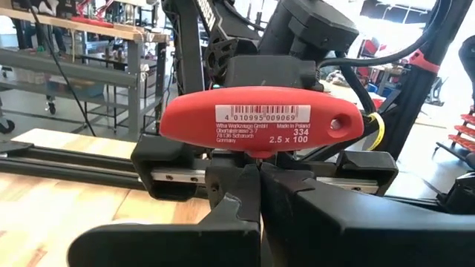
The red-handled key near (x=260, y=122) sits 0.086 m from the camera.
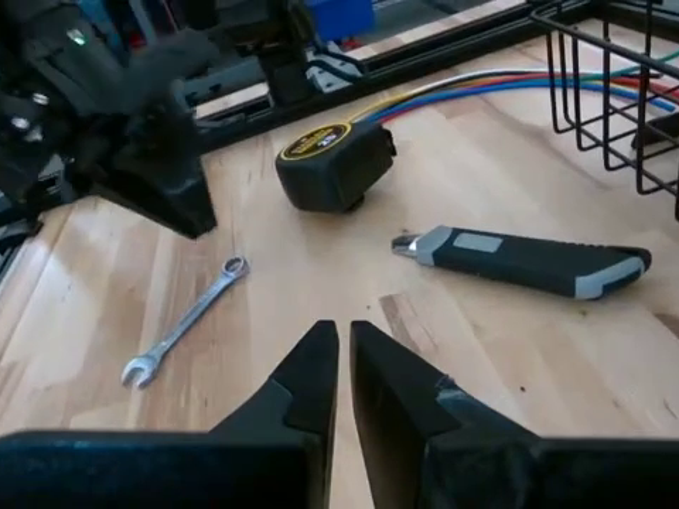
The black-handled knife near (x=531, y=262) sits 0.265 m from the camera.
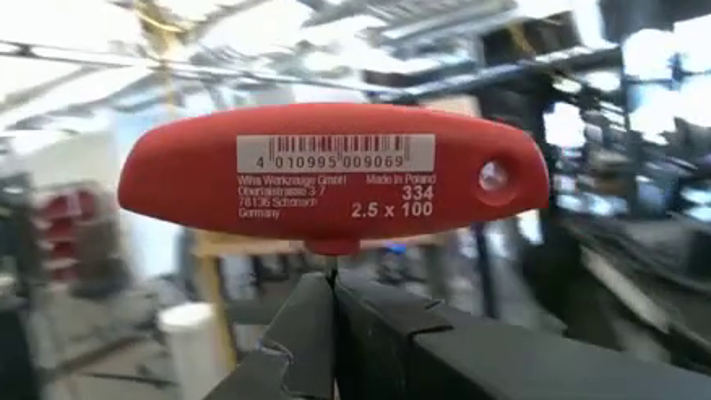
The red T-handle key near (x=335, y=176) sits 0.101 m from the camera.
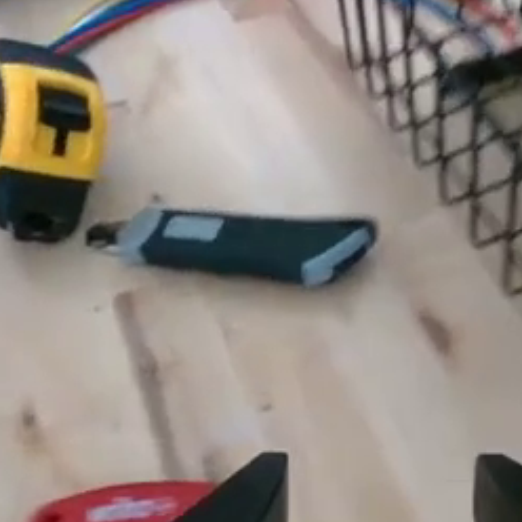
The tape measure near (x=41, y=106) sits 0.316 m from the camera.
